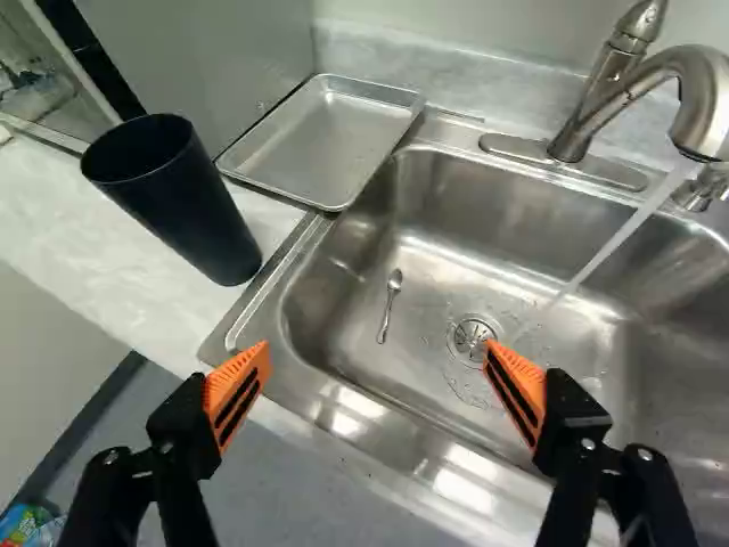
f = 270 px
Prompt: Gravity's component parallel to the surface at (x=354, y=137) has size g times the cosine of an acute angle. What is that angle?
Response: roughly 88 degrees

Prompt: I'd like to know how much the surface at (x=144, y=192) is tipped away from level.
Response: roughly 84 degrees

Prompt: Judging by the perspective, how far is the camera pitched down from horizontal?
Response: roughly 59 degrees

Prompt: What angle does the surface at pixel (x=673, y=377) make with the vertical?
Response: roughly 3 degrees

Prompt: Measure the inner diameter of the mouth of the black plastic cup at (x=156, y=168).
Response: roughly 8 centimeters

